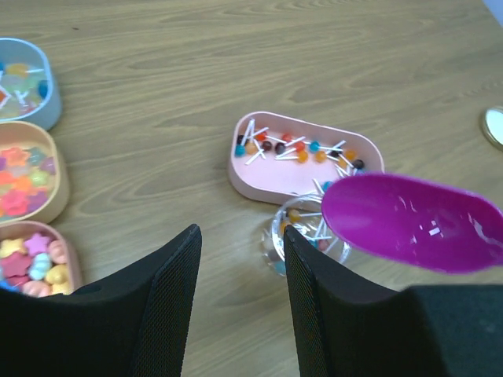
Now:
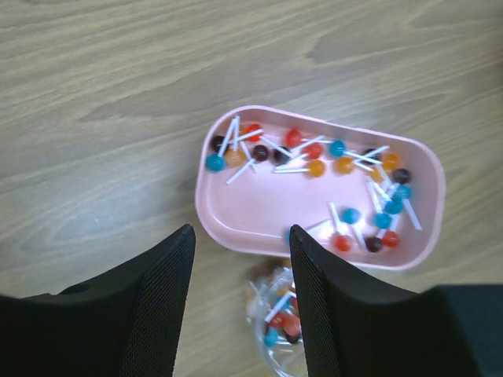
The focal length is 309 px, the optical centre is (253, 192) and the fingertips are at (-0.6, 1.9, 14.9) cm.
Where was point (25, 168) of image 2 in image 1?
[121, 151]
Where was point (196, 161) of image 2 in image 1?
[226, 150]
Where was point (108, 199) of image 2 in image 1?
[170, 172]
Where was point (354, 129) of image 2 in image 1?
[326, 128]
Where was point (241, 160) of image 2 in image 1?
[255, 150]
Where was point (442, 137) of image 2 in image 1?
[380, 146]
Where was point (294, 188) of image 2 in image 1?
[289, 169]
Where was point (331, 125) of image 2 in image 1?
[311, 125]
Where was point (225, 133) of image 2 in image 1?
[244, 131]
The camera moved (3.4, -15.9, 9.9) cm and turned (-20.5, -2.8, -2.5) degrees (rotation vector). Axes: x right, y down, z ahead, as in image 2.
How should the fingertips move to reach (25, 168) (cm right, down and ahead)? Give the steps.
In image 1: (121, 151)
Lens distortion: small
Without the rotation = (121, 151) rotated by (20.5, 2.8, 2.5) degrees = (128, 23)
Parallax in y = 23 − 168 = -145 px
Pixels from centre = 23 − 192 = -169 px
Depth = (focal length × move down − pixels from centre × move ahead) / parallax = (309 × (-15.9) − (-169) × 9.9) / (-145) = (-4913.1 − (-1673.1)) / (-145) = -3240 / (-145) = 22.3 cm
Right of the camera ≈ -16.7 cm
Down from the camera ≈ -1.7 cm
Offset = (right, down, depth) − fingertips = (-16.7, -1.7, 22.3) − (-0.6, 1.9, 14.9) = (-16.1, -3.6, 7.4) cm
Between the fingers? no
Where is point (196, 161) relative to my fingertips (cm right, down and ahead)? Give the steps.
In image 1: (226, 150)
Lens distortion: small
Without the rotation = (226, 150) rotated by (20.5, 2.8, 2.5) degrees = (244, 25)
Parallax in y = 25 − 161 = -136 px
Pixels from centre = 25 − 192 = -167 px
Depth = (focal length × move down − pixels from centre × move ahead) / parallax = (309 × (-15.9) − (-167) × 9.9) / (-136) = (-4913.1 − (-1653.3)) / (-136) = -3259.8 / (-136) = 24.0 cm
Right of the camera = (x − centre x) × depth / focal length = (196 − 253) × 24.0 / 309 = -4.4 cm
Down from the camera = (y − centre y) × depth / focal length = (161 − 192) × 24.0 / 309 = -2.4 cm
Offset = (right, down, depth) − fingertips = (-4.4, -2.4, 24.0) − (-0.6, 1.9, 14.9) = (-3.8, -4.3, 9.1) cm
Between the fingers? no
